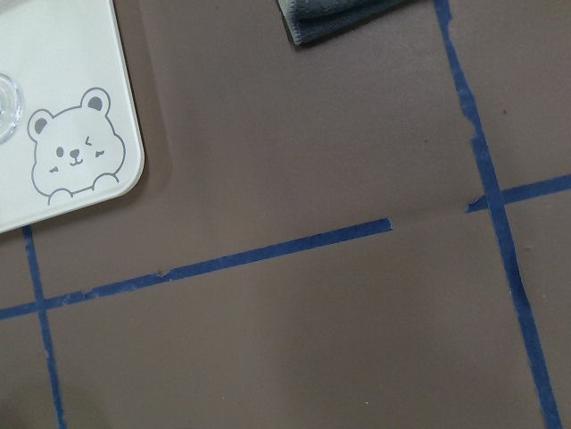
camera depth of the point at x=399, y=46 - 12.1 inches
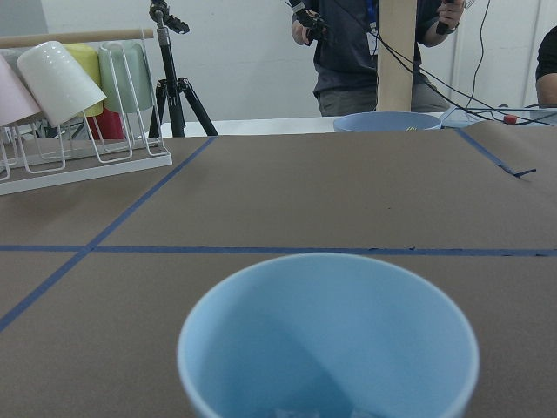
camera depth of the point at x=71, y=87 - 18.9 inches
